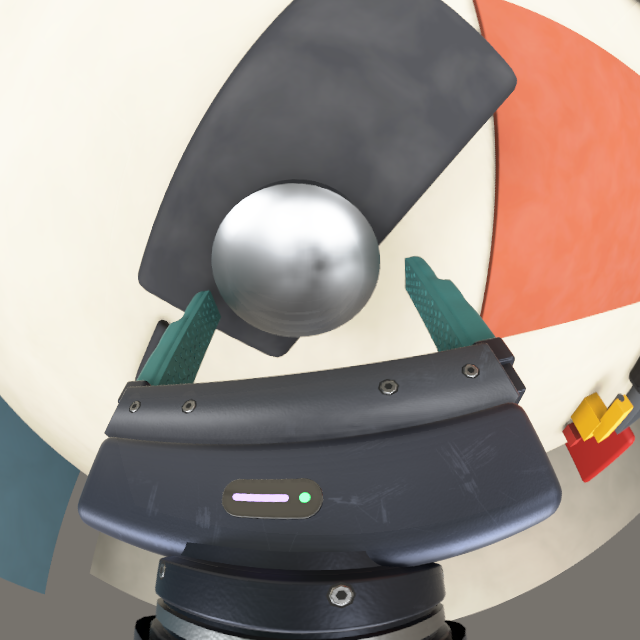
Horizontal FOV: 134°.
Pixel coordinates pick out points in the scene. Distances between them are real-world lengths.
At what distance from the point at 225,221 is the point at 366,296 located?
84 millimetres

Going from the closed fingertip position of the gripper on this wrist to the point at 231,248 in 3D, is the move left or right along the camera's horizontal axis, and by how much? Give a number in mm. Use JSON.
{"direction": "left", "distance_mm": 36}

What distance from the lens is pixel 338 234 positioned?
0.405 ft

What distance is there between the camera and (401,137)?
0.377 feet

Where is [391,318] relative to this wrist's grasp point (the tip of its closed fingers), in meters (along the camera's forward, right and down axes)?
(0.142, 0.086, 0.016)

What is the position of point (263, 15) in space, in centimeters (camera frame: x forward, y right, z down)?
(11.6, -4.5, -24.3)

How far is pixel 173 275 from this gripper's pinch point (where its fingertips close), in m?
0.09

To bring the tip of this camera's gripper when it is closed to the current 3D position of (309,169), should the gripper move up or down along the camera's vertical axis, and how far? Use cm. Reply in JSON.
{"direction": "up", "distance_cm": 5.9}

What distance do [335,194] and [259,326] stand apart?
86mm

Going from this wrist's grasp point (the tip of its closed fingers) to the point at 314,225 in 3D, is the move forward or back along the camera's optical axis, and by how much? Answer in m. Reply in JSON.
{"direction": "back", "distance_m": 0.031}

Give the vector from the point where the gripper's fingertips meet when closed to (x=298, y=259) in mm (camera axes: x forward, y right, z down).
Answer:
(-21, -3, -11)

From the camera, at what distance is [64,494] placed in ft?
3.00

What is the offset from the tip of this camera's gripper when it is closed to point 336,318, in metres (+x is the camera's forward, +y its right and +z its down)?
(0.000, 0.017, 0.017)

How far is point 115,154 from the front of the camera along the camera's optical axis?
0.17 metres

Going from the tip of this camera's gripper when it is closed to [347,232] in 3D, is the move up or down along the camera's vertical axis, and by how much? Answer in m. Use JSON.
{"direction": "up", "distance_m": 0.023}

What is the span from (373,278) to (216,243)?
0.08 metres

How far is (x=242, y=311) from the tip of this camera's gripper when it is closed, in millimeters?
39

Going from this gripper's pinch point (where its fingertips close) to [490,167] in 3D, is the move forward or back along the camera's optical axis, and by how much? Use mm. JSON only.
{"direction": "forward", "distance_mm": 42}

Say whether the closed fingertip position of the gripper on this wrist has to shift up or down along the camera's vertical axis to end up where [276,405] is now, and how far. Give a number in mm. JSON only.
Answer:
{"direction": "down", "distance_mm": 38}

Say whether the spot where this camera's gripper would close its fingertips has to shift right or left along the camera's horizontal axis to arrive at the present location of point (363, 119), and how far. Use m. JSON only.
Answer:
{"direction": "right", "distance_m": 0.029}
